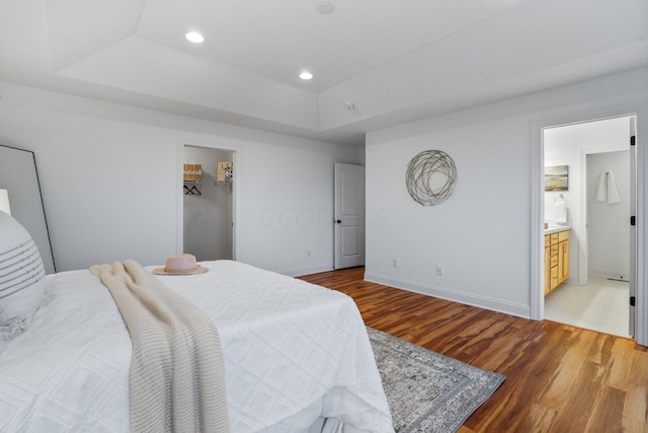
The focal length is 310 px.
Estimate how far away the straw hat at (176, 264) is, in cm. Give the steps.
Endpoints: (152, 270), (207, 269)
Real size ~ 36.0 cm
Apparent size = sqrt((207 - 152)**2 + (270 - 269)**2) = 55 px
Distance from the camera = focal length * real size / apparent size = 310 * 36.0 / 55 = 202.9 cm
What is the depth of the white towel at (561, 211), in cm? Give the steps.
Endpoints: (561, 201), (560, 224)
Real size ~ 34.0 cm
Apparent size = sqrt((561 - 560)**2 + (224 - 201)**2) = 23 px
Distance from the camera = focal length * real size / apparent size = 310 * 34.0 / 23 = 458.3 cm
